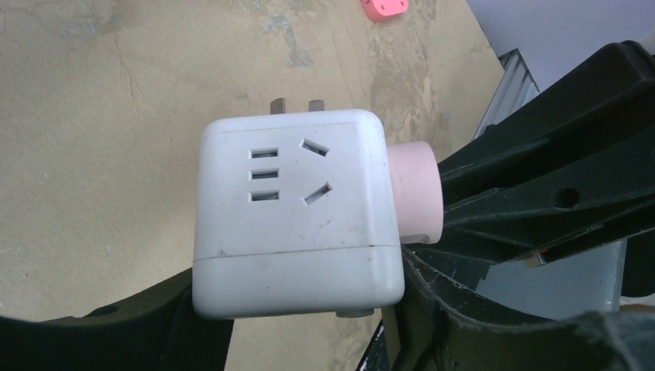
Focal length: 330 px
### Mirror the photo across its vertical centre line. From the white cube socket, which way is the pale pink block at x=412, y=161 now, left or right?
left

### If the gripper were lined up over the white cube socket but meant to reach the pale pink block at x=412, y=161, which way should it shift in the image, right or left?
right

